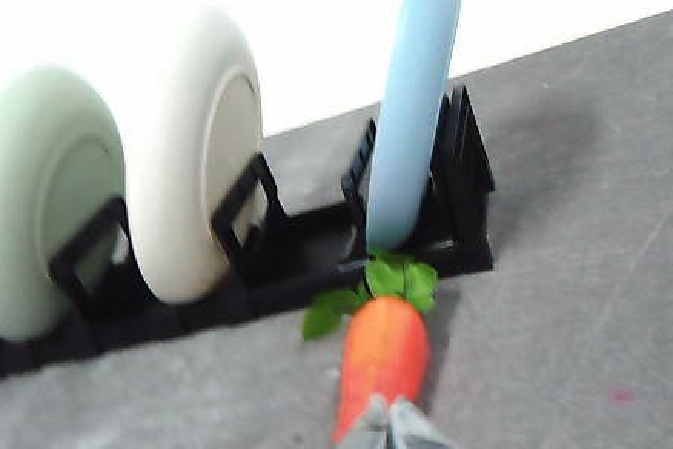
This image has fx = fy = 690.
Query: What's the planar correction from the current tool axis to the blue plate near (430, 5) in m?
Result: right 0.020 m, up 0.078 m
Query: Along the gripper's axis, how far is the blue plate ahead of the jaws in m?
Result: 0.242 m
